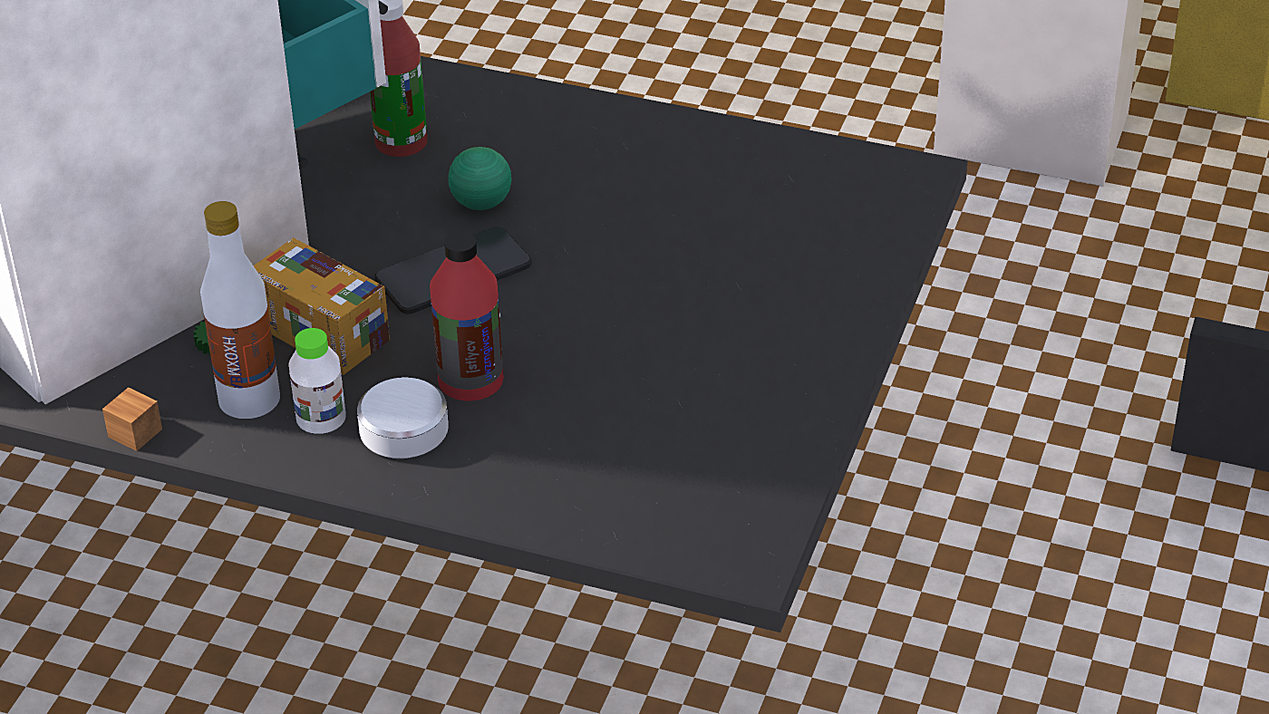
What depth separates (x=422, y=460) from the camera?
7.987 ft

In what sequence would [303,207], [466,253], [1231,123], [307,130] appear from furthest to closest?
1. [1231,123]
2. [307,130]
3. [303,207]
4. [466,253]

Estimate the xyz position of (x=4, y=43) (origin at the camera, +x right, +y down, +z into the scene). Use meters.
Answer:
(-0.552, -0.274, 2.253)

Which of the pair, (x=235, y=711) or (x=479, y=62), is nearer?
(x=235, y=711)

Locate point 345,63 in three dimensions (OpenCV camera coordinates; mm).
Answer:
(-290, -295, 2586)

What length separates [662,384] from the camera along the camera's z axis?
2.510 m

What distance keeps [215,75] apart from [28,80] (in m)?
0.208

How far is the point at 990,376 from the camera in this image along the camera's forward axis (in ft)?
11.943

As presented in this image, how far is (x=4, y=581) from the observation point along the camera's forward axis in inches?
132.62

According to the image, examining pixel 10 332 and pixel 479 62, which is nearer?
pixel 10 332

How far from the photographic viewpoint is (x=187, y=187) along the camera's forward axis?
2.488 meters

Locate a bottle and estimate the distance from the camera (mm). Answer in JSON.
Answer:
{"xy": [466, 322], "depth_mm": 2430}

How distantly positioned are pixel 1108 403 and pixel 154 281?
156.6cm

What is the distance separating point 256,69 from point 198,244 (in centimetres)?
18.9

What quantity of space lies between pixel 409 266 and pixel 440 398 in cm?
23.7

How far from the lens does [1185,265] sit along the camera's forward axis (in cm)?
381.8

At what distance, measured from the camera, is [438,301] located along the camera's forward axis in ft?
7.957

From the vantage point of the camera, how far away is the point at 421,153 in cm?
279.8
